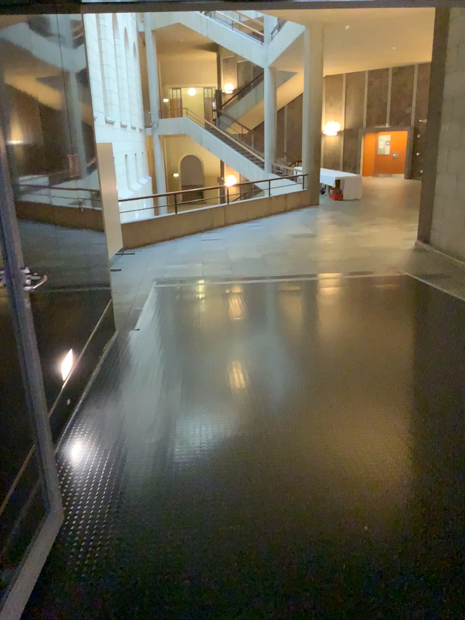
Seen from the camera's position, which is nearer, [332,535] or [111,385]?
[332,535]

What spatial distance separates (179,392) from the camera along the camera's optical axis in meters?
3.53

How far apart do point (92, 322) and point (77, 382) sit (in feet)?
3.07

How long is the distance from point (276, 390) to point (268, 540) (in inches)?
58.8

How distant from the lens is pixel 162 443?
2854mm

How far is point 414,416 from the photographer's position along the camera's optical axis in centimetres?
305

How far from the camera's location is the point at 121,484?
97.1 inches

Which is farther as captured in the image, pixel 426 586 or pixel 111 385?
pixel 111 385

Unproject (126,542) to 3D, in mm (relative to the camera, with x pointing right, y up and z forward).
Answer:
(-425, -965, 2076)

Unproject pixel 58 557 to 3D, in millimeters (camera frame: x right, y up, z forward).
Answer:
(-668, -979, 1986)

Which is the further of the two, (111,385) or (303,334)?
(303,334)

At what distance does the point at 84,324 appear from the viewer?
4.10 meters

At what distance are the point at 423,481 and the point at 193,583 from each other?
119 cm

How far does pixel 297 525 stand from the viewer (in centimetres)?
215

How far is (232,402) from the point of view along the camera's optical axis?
3357 mm

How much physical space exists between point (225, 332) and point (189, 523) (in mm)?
2621

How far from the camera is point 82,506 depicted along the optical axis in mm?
2299

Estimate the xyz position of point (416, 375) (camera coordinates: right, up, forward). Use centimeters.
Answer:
(130, -51, 361)

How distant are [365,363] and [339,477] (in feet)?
5.04

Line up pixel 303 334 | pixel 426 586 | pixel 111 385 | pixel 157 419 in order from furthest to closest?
1. pixel 303 334
2. pixel 111 385
3. pixel 157 419
4. pixel 426 586

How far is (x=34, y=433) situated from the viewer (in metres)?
1.97

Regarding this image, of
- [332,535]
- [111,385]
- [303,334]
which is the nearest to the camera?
[332,535]

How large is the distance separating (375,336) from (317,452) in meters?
1.94
